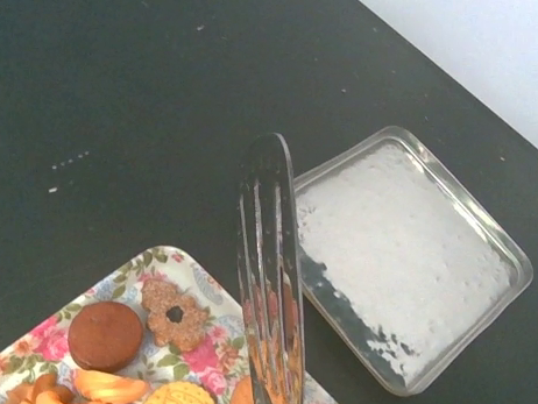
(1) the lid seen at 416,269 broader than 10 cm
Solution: yep
